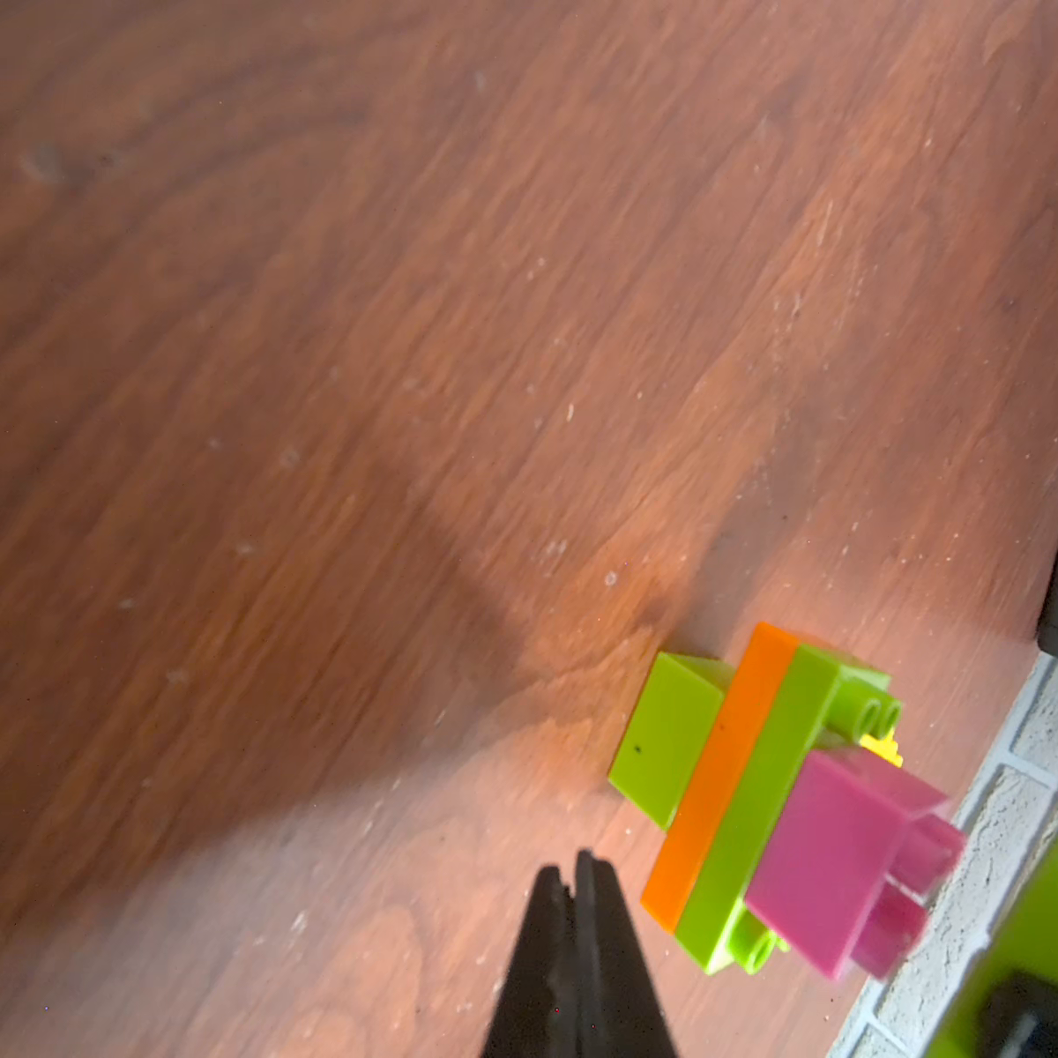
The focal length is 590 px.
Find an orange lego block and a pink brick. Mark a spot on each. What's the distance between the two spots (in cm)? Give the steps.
Orange lego block: at (758, 677), depth ~ 11.7 cm
Pink brick: at (864, 835), depth ~ 10.2 cm
Gap across the image ~ 2.6 cm
Depth gap = 11.7 - 10.2 = 1.5 cm
Distance = sqrt(gap across the image**2 + depth gap**2) = sqrt(2.6**2 + 1.5**2) = 3.0 cm
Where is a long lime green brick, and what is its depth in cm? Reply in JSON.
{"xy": [834, 696], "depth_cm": 11.0}
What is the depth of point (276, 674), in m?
0.080
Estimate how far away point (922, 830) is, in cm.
10.2
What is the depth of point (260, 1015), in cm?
9.7
